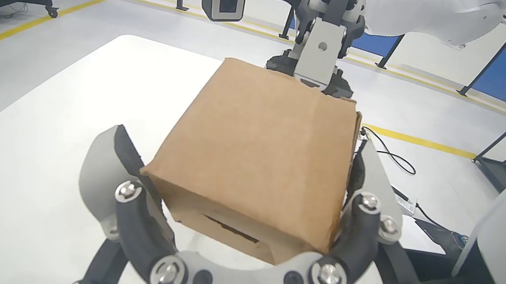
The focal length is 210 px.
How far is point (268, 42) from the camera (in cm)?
262.7
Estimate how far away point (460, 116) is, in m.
2.341
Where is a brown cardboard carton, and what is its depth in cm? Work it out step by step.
Location: (251, 169)
Edges: (173, 128), (344, 194)
Size in the image = sqrt((344 - 173)^2 + (194 - 128)^2) = 183 px
Physical size ≈ 7.8 cm
Depth = focal length * physical size / size in the image = 210 * 7.8 / 183 = 9.0 cm
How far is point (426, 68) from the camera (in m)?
2.999
